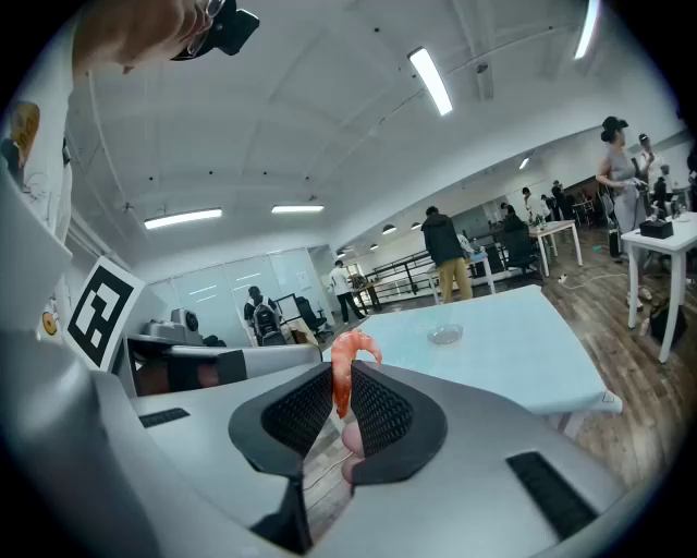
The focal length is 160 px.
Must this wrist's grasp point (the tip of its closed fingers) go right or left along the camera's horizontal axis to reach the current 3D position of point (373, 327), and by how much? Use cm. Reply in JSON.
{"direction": "right", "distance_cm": 19.2}

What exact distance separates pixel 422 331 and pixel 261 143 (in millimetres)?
3268

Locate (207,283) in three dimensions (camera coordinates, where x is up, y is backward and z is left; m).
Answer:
(-0.084, -2.682, 2.730)

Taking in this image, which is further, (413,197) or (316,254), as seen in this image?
(316,254)

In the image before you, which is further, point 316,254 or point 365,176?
point 316,254

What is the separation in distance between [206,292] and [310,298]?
2.306m

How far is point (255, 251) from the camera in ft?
11.204

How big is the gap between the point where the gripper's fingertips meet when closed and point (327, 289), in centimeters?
450.8

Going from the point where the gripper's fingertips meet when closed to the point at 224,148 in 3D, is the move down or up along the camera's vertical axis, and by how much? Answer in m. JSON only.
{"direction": "up", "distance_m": 2.067}

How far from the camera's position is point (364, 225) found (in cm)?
406.1

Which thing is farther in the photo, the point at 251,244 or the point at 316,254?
the point at 316,254

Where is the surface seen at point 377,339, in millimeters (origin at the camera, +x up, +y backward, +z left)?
(-344, -906, -177)

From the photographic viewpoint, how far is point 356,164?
3.374m

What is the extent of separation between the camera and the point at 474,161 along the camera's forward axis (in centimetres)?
212.5

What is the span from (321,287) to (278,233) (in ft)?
5.778

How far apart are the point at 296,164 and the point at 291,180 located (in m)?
0.485

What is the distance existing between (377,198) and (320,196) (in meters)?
1.535

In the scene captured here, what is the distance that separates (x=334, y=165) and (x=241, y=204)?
87.74 inches

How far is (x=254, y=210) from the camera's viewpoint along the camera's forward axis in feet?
11.285

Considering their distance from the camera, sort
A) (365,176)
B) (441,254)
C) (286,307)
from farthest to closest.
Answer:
(365,176)
(286,307)
(441,254)

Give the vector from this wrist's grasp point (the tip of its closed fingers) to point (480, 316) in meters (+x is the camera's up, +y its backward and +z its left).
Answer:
(-0.120, -0.530, -0.635)

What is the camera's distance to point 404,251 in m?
6.647

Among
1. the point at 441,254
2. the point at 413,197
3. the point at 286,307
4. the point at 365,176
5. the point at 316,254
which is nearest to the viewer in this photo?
the point at 441,254

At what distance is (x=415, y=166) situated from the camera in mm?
2830

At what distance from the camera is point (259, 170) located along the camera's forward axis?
2.550 m

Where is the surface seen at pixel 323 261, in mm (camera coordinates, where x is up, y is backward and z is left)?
(546, -4784, 659)

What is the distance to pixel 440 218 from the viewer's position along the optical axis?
1.946 meters
